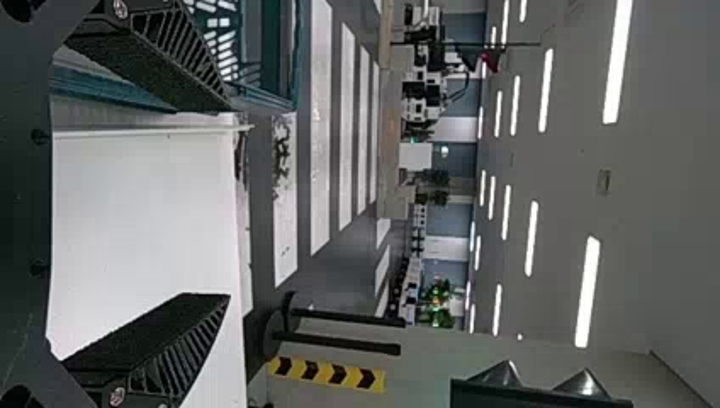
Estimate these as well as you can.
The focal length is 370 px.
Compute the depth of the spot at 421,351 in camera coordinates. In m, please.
2.673
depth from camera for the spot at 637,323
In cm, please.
288.6
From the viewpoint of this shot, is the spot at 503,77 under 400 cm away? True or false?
false
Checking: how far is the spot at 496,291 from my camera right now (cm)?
872.9
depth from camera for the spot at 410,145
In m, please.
8.598
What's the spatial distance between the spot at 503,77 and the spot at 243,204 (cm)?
920.6
